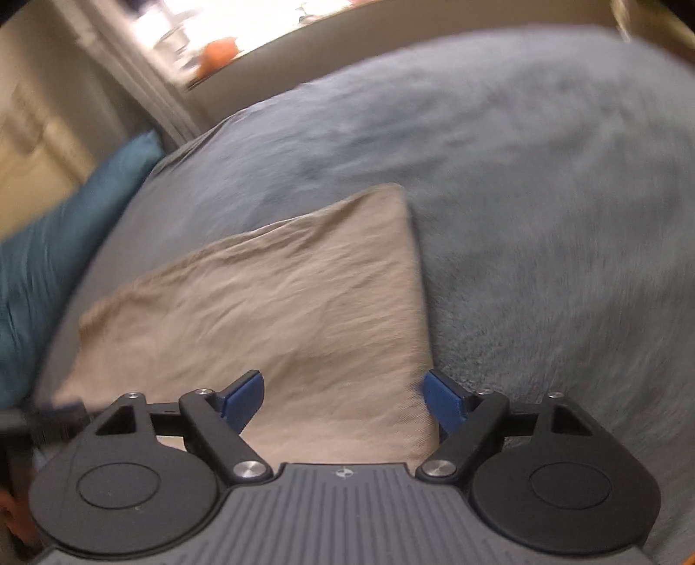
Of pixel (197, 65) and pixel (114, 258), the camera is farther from pixel (197, 65).
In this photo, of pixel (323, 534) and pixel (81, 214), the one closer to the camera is pixel (323, 534).
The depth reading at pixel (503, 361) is 15.7 cm.
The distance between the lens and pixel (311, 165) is 36.4 cm.
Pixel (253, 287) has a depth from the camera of 24.9 cm.
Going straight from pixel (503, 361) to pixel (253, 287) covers 18.7 cm.
